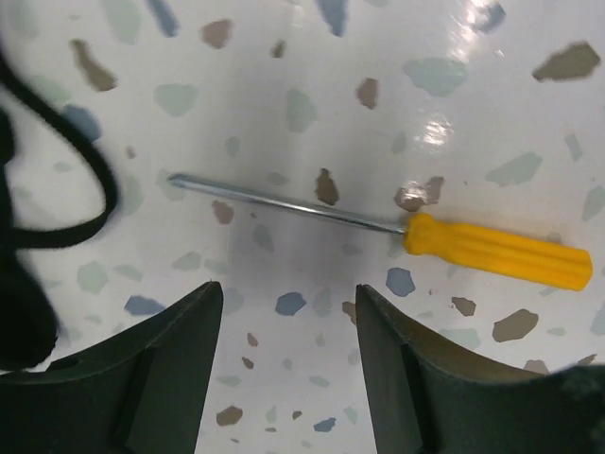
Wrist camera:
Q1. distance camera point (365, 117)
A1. ~13.3 centimetres.

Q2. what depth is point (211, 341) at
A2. ~13.0 centimetres.

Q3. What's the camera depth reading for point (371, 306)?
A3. ~11.5 centimetres.

